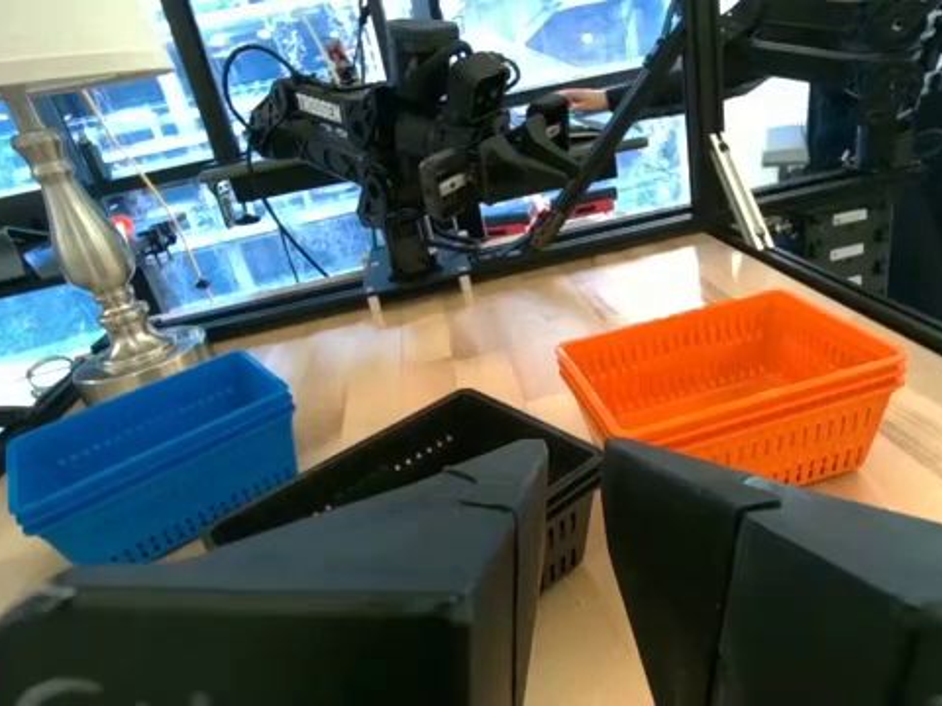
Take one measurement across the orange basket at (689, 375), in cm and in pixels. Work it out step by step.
Real size ≈ 17.5 cm
Edges: (578, 341), (884, 409)
Size in pixels = √((884 − 578)² + (409 − 341)²) = 313 px
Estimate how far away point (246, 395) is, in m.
0.505
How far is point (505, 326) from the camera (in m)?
0.667
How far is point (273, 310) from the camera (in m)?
0.831
